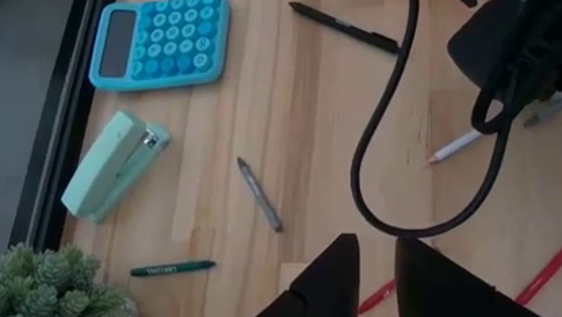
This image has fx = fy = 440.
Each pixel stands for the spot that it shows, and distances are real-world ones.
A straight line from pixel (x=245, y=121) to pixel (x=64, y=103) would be 22.1 cm long.
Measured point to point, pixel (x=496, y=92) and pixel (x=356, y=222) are 17.0 cm apart.
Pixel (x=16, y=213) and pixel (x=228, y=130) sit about 156.6 cm from each other.
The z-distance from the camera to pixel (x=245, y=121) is 46.5 cm.
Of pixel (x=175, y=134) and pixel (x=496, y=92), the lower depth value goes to pixel (x=496, y=92).
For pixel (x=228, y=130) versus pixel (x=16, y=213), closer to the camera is pixel (x=228, y=130).
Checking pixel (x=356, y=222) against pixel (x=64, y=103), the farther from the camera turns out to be pixel (x=64, y=103).
